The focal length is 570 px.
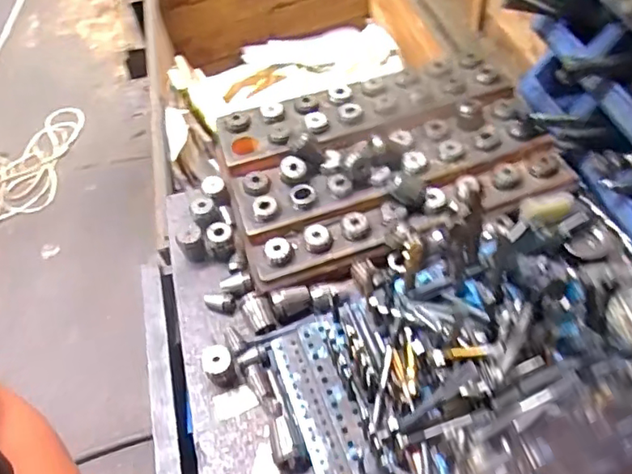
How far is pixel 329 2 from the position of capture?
59.32 inches

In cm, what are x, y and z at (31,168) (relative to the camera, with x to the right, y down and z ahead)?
(-102.7, -24.7, 206.8)

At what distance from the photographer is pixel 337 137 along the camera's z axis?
2.325ft

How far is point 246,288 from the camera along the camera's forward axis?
2.101ft

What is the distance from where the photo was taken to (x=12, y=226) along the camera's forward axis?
193.4 centimetres

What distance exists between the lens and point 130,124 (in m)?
2.140

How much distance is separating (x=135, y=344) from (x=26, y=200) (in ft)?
2.651

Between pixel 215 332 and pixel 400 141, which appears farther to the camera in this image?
pixel 400 141

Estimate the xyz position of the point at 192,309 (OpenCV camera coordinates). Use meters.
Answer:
(-0.139, 0.082, 0.644)

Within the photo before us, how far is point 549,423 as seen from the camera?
0.462 m

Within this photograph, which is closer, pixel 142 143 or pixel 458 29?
pixel 458 29

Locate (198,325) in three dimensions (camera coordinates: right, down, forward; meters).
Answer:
(-0.130, 0.098, 0.634)

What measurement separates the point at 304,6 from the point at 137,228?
0.820m

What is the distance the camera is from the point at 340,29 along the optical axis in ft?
5.054

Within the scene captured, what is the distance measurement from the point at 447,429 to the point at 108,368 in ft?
4.212

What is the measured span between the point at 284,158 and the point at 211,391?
27.5 cm

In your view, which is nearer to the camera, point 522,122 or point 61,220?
point 522,122

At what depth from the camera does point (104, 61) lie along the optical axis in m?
2.410

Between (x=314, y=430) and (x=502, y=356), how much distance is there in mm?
188

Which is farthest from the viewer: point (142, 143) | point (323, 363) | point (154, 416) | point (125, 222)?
point (142, 143)

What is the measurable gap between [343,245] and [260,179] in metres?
0.132

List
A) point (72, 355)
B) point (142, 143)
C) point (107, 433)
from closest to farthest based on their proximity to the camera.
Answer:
1. point (107, 433)
2. point (72, 355)
3. point (142, 143)
